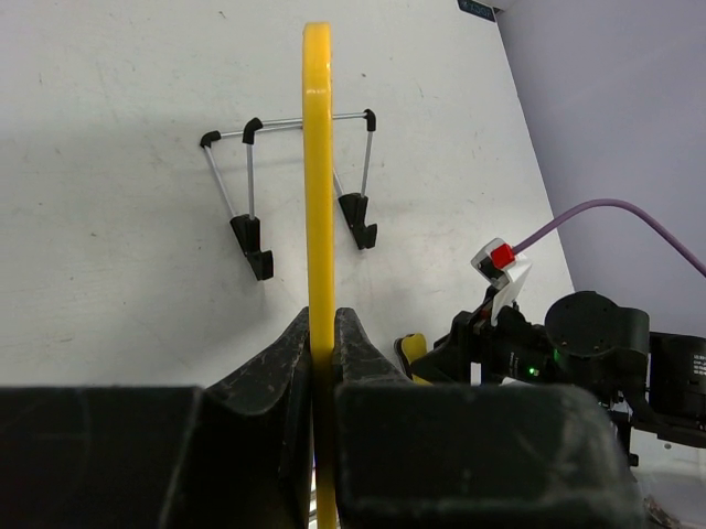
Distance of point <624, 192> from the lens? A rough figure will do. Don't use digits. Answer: seven hundred fifty-nine millimetres
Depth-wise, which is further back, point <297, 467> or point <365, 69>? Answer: point <365, 69>
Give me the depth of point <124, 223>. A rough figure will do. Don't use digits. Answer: four hundred four millimetres
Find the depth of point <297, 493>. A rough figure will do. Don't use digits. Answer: eighty millimetres
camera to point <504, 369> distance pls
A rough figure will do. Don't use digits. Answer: four hundred twenty-four millimetres
